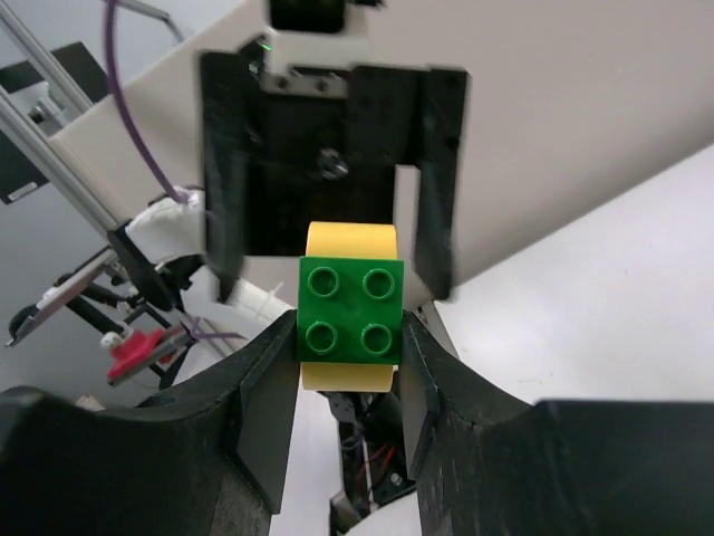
**If you stretched a string from the spot at pixel <143, 162> straight to the spot at pixel <271, 395>, how long would it be? Give it in cm.**
68.5 centimeters

**If you stretched a string from the spot at pixel <50, 296> straight to the spot at pixel <475, 211>, how long would it be? Give it in cm.**
80.2 centimeters

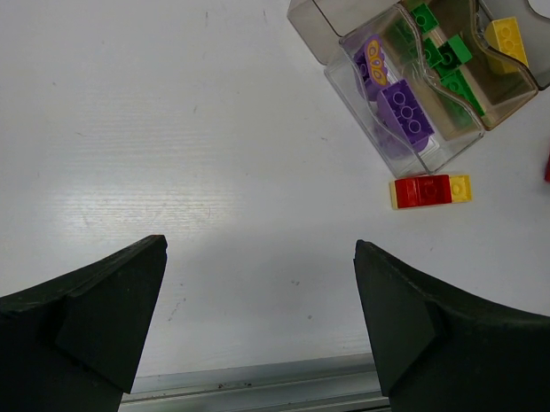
**If you stretched a string from the spot at pixel <304, 64> straight to the spot at pixel <302, 314>, how long would it be? Give it in cm.**
27.7 centimeters

**If you stretched a string from the spot at pixel <139, 180> straight to the spot at pixel <271, 187>, how long would it be? Give it in cm.**
13.7 centimeters

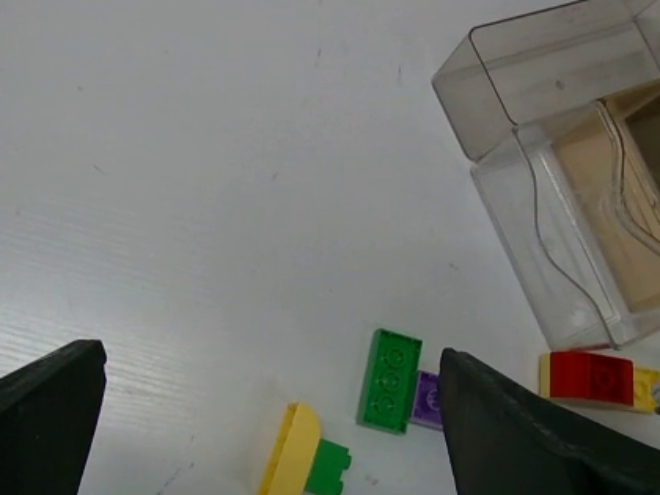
**If you stretched a string from the spot at pixel <289, 432> straight to the spot at pixel <596, 55>, how long would it be? Give it in cm.**
41.7 centimeters

**If you stretched a string from the spot at pixel <222, 117> straight to the spot at pixel <583, 153>, how long would it be? Give it in cm.**
27.3 centimeters

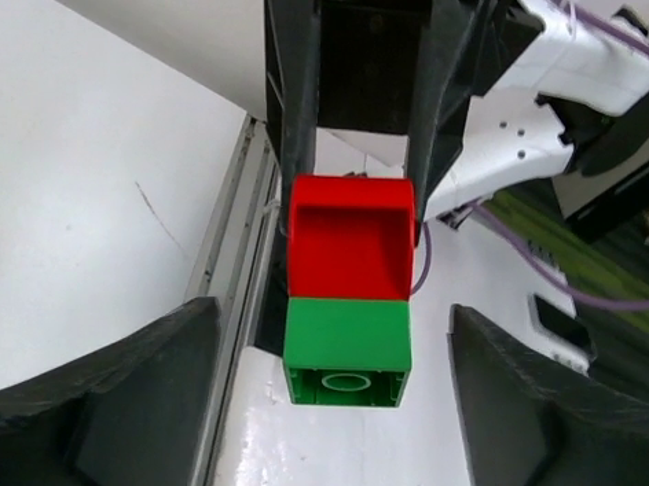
**If you stretched a string from the spot at pixel <519, 422> straight to the spot at pixel <597, 315>, how long would it be? Give it in cm.**
312.7 centimeters

**If you stretched a string from the spot at pixel <255, 365> straight to the spot at pixel <46, 113>, how long would it be? Give it in cm.**
33.0 centimeters

